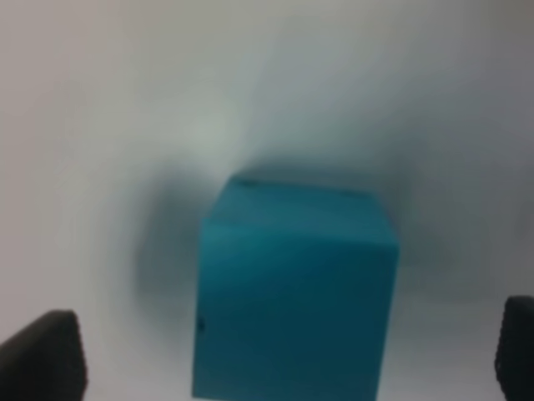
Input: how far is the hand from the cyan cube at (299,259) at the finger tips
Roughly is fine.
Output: 0.03 m in a straight line.
